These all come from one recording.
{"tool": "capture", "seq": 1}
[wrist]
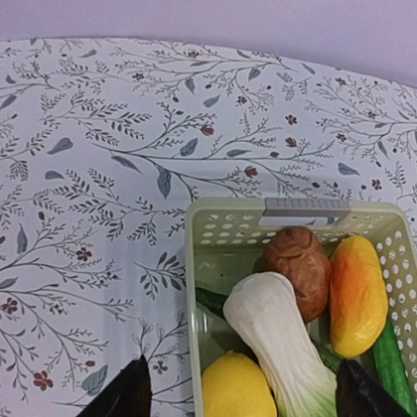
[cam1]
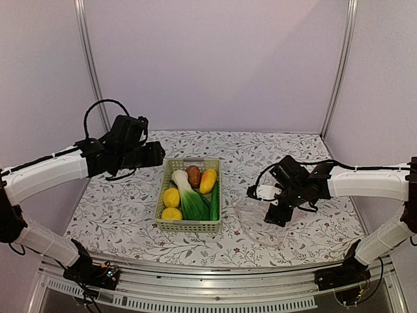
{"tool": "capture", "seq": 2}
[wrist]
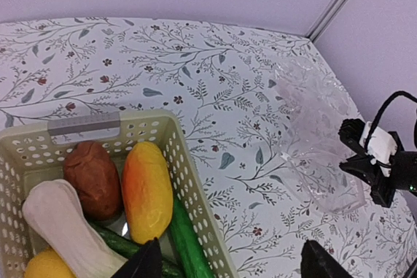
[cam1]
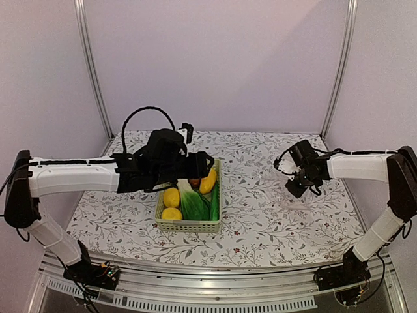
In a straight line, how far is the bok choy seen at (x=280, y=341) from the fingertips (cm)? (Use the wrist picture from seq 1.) 14.4
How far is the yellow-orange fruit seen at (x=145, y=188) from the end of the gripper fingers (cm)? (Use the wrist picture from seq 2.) 16.9
